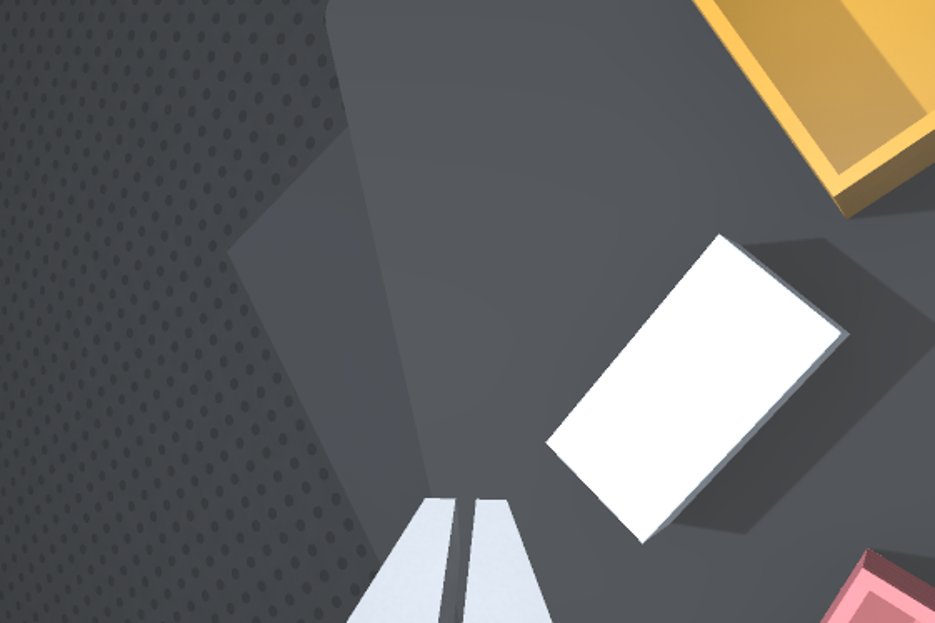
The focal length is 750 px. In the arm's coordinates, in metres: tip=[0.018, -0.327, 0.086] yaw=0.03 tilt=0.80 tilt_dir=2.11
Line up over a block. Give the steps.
Block: at (694, 387)
Spot straight below the gripper: (679, 437)
Gap right in the picture ≈ 0.004 m
Gap up in the picture ≈ 0.016 m
Picture right, in the arm's axes = (cos(yaw), sin(yaw)) = (cos(0.03), sin(0.03)) = (1.000, 0.030)
Picture up, in the arm's axes = (-sin(yaw), cos(yaw)) = (-0.030, 1.000)
Move = gap right × picture right + gap up × picture up = 0.004 × (1.000, 0.030) + 0.016 × (-0.030, 1.000) = (0.004, 0.016) m
Goal = tip + move = (0.018, -0.327) + (0.004, 0.016) = (0.022, -0.311) m
Length of the move = √(0.004² + 0.016²) = 0.016 m
Lined up already (within 0.02 m)? 0.016 < 0.02, so yes
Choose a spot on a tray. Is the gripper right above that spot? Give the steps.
Tray: at (884, 50)
Spot straight below the gripper: (679, 437)
Gap right in the picture ≈ 0.051 m
Gap up in the picture ≈ 0.116 m
Picture right, in the arm's axes = (cos(yaw), sin(yaw)) = (cos(0.03), sin(0.03)) = (1.000, 0.030)
Picture up, in the arm's axes = (-sin(yaw), cos(yaw)) = (-0.030, 1.000)
Move = gap right × picture right + gap up × picture up = 0.051 × (1.000, 0.030) + 0.116 × (-0.030, 1.000) = (0.048, 0.118) m
Goal = tip + move = (0.018, -0.327) + (0.048, 0.118) = (0.066, -0.209) m
Length of the move = √(0.048² + 0.118²) = 0.127 m
Lined up (within 0.02 m)? 0.127 ≥ 0.02, so no
